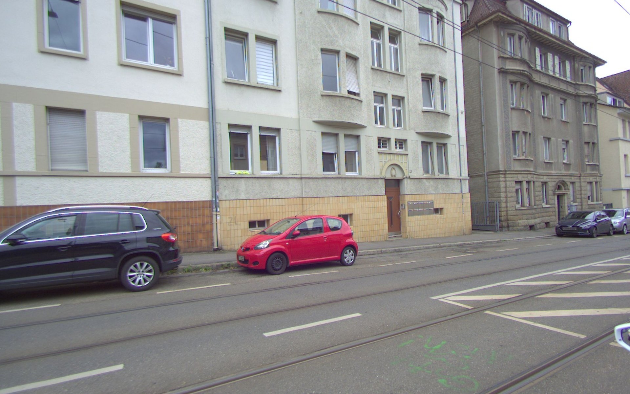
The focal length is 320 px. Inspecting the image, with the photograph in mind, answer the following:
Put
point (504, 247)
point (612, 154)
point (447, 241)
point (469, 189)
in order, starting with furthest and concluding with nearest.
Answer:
point (612, 154)
point (469, 189)
point (447, 241)
point (504, 247)

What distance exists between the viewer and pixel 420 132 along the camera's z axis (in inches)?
652

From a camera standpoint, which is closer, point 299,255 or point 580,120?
point 299,255

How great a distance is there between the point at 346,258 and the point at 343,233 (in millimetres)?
707

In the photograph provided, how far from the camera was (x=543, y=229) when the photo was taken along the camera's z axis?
20.1 meters

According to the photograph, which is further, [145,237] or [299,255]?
[299,255]

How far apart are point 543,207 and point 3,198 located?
96.6 ft

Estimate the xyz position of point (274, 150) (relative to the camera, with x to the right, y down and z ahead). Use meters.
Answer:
(-1.66, -1.83, 12.60)

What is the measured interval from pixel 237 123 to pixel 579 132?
29566 millimetres

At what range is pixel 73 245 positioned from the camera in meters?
5.90

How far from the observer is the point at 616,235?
662 inches

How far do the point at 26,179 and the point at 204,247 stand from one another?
4.98 metres

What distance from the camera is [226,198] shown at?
444 inches

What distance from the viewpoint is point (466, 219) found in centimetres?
1832

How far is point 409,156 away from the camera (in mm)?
16098

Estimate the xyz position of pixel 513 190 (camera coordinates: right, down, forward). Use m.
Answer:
(13.41, -0.60, 22.12)

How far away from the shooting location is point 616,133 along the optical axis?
3081 centimetres

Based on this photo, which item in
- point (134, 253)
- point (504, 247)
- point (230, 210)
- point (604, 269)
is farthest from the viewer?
point (504, 247)

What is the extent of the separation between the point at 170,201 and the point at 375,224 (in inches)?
338

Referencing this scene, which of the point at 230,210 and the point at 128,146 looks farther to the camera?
the point at 230,210

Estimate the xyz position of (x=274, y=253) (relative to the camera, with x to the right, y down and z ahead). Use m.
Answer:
(-1.08, 1.30, 8.12)

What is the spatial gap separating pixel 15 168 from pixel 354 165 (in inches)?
446

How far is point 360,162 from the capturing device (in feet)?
47.4
